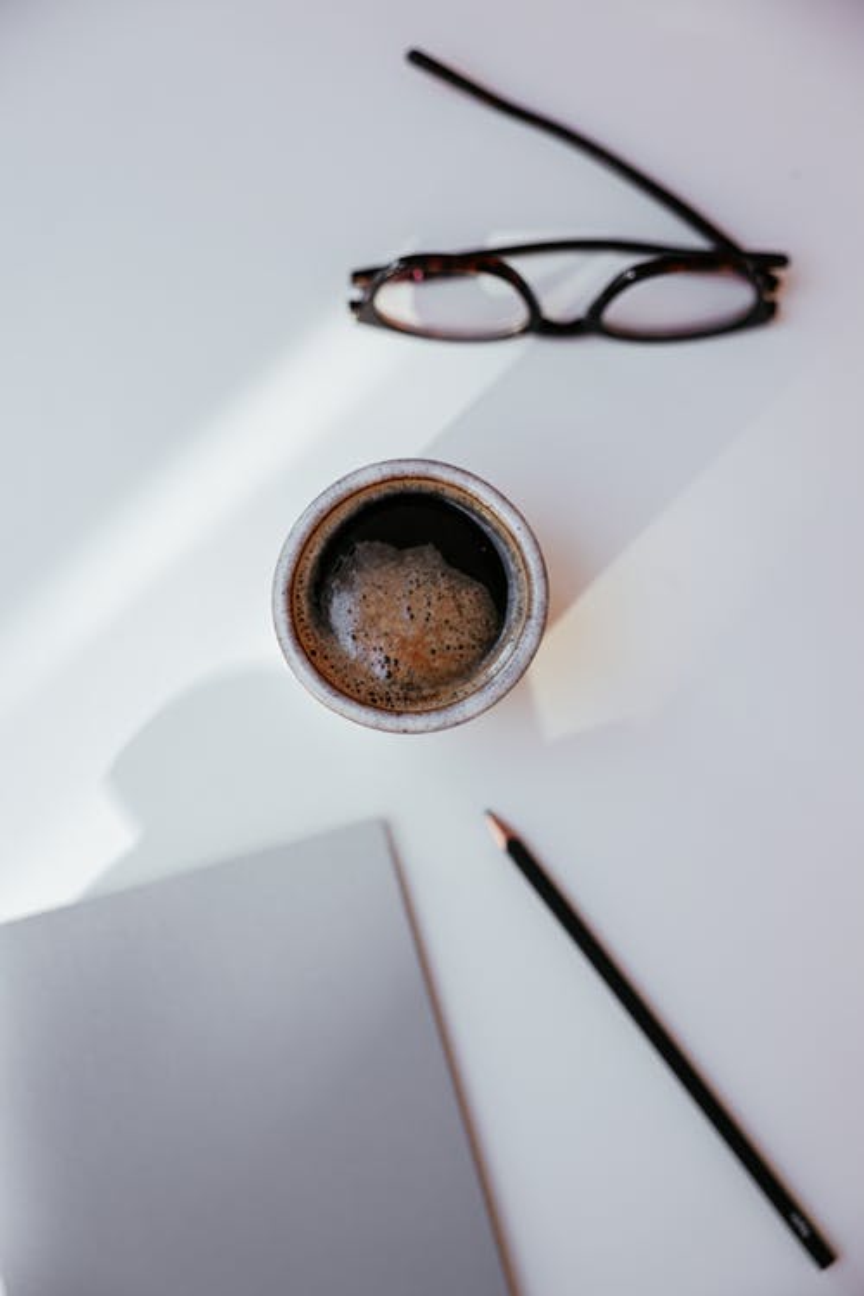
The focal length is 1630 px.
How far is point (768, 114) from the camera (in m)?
0.531
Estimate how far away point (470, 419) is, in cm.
51.6
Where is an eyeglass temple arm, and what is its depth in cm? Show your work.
Position in the image: (579, 144)
Edge pixels: (410, 50), (738, 247)
Size in the image = sqrt((738 - 410)^2 + (247 - 50)^2) = 383 px
Physical size: about 12.3 cm
Depth = focal length * physical size / size in the image = 1630 * 12.3 / 383 = 52.3 cm
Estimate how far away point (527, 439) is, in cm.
51.6
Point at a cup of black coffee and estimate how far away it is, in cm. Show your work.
Position in the image: (408, 595)
Edge pixels: (291, 664), (529, 529)
Size in the image = sqrt((529 - 291)^2 + (664 - 529)^2) = 274 px
Physical size: about 8.1 cm
Depth = focal length * physical size / size in the image = 1630 * 8.1 / 274 = 48.2 cm
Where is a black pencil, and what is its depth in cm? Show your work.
Position in the image: (666, 1046)
Edge pixels: (489, 811), (828, 1264)
Size in the image = sqrt((828 - 489)^2 + (1264 - 811)^2) = 566 px
Physical size: about 17.0 cm
Depth = focal length * physical size / size in the image = 1630 * 17.0 / 566 = 49.0 cm
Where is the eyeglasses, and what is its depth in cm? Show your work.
Position in the image: (612, 313)
Edge pixels: (353, 272), (778, 279)
Size in the image = sqrt((778 - 353)^2 + (279 - 272)^2) = 425 px
Physical size: about 13.6 cm
Depth = focal length * physical size / size in the image = 1630 * 13.6 / 425 = 52.2 cm
